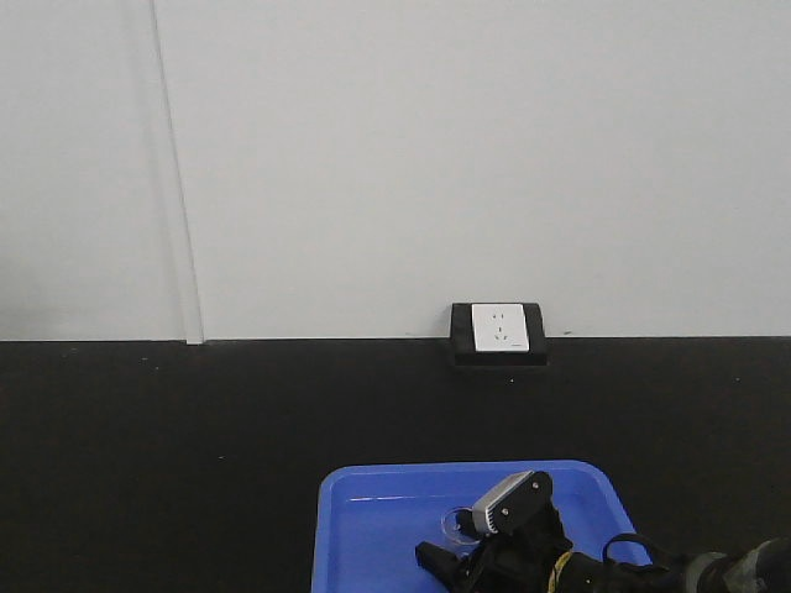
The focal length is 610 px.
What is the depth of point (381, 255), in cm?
99.0
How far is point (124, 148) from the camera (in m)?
0.92
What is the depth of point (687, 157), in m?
0.93
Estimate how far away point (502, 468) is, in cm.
72.3
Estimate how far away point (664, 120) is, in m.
0.91
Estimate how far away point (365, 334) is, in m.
1.05
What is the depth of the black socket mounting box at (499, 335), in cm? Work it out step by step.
True span ≈ 11.0 cm
Edge pixels: (499, 303), (499, 367)
Span in pixels = 367 − 303 = 64 px
Distance from the camera = focal length × true span / span in pixels = 610 × 11.0 / 64 = 104.8 cm
